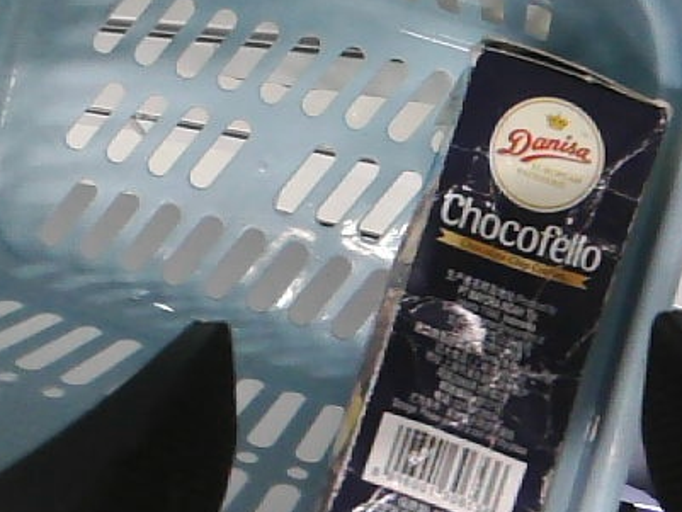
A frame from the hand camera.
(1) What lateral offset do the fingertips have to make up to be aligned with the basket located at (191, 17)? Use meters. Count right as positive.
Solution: -0.095
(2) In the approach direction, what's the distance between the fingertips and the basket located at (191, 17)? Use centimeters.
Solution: 23.9
